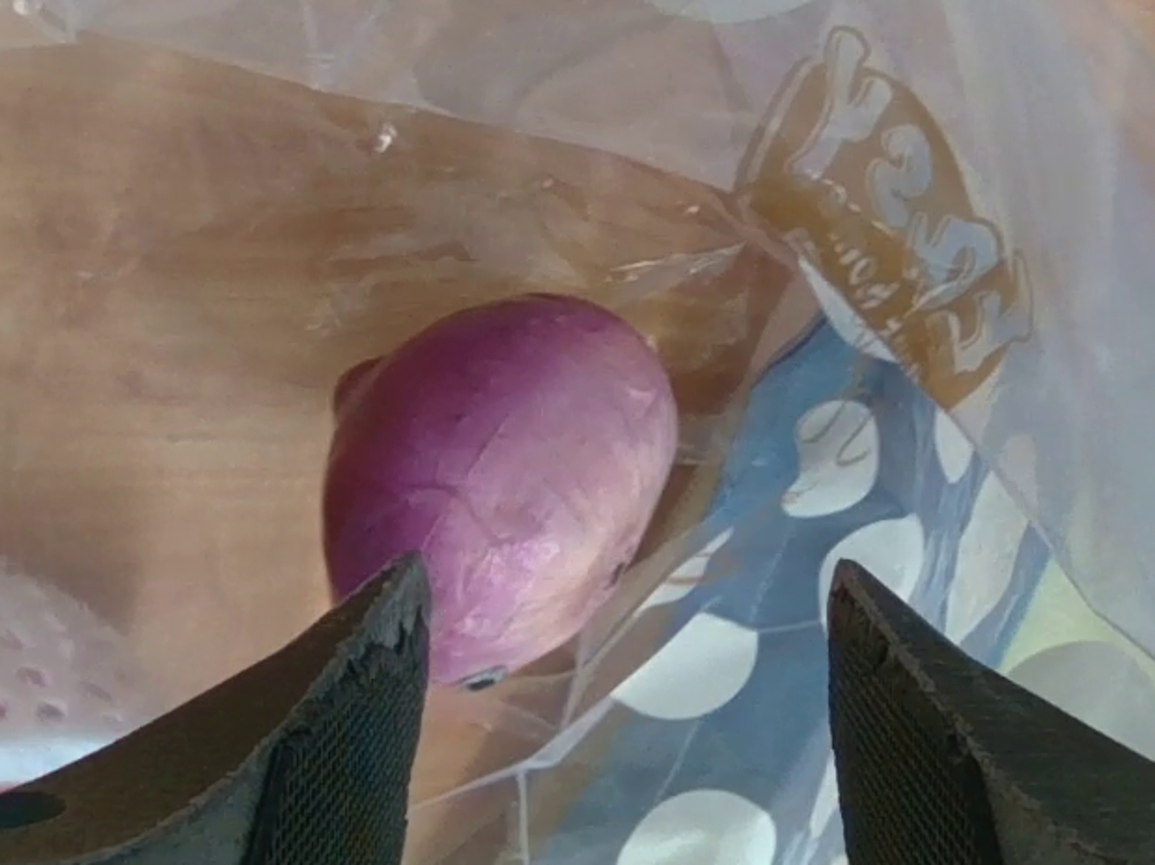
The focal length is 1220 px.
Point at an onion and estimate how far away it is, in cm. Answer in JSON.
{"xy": [506, 422], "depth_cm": 20.7}
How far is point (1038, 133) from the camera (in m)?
0.351
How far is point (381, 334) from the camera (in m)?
0.283
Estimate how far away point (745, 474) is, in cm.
30.2
